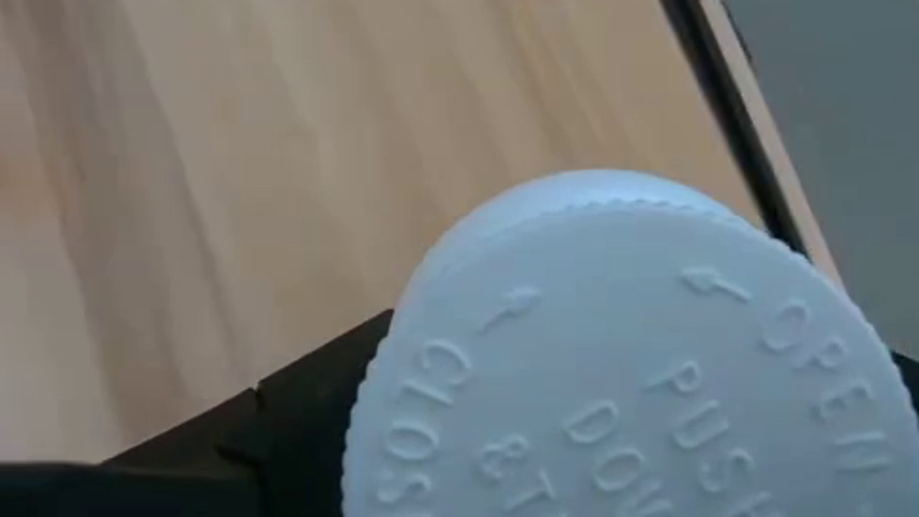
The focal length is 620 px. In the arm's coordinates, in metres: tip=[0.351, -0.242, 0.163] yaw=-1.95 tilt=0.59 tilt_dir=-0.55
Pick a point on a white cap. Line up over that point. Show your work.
White cap: pixel (632, 407)
Going straight down, the gripper lands at: (601, 331)
Offset right in the picture: about -0.007 m (measured parallel to the ground, though from here the point appears right of the landing spot)
Offset up in the picture: about -0.010 m
Picture right, in the arm's axes = (cos(yaw), sin(yaw)) = (cos(-1.95), sin(-1.95)) = (-0.370, -0.929)
Picture up, in the arm's axes = (-sin(yaw), cos(yaw)) = (0.929, -0.370)
Move = offset right * picture right + offset up * picture up = -0.007 * (-0.370, -0.929) + (-0.010) * (0.929, -0.370) = (-0.007, 0.010) m
Goal = tip + move = (0.351, -0.242) + (-0.007, 0.010) = (0.344, -0.232) m
Length of the move = sqrt((-0.007)^2 + 0.010^2) = 0.012 m
Already lined up (within 0.02 m)? 0.012 < 0.02, so yes
